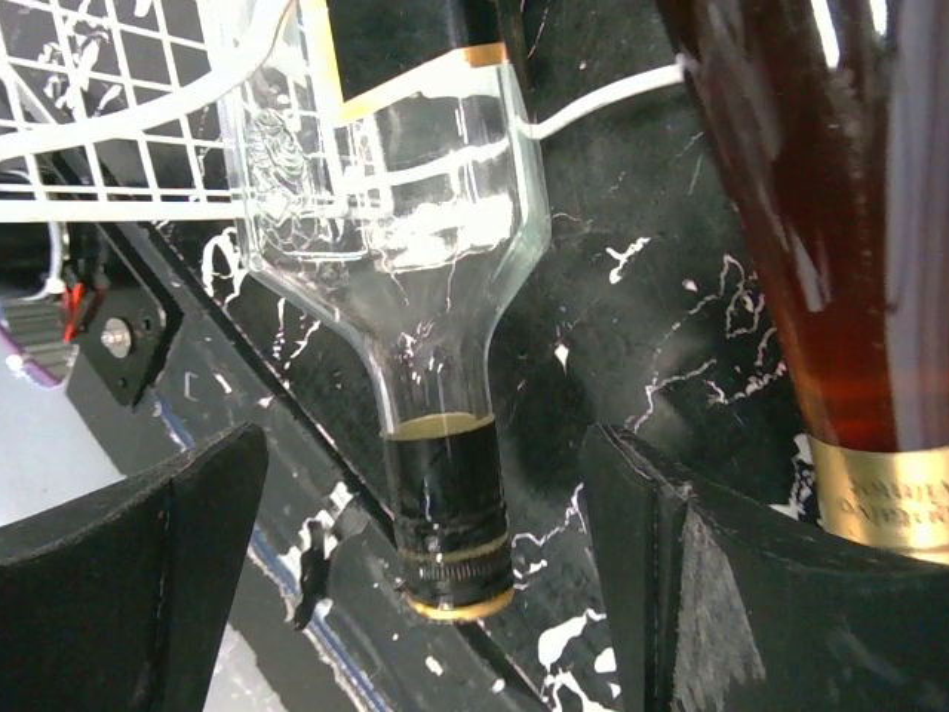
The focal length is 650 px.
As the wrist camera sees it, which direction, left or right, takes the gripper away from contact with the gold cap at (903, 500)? left
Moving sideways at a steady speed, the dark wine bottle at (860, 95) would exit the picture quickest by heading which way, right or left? right
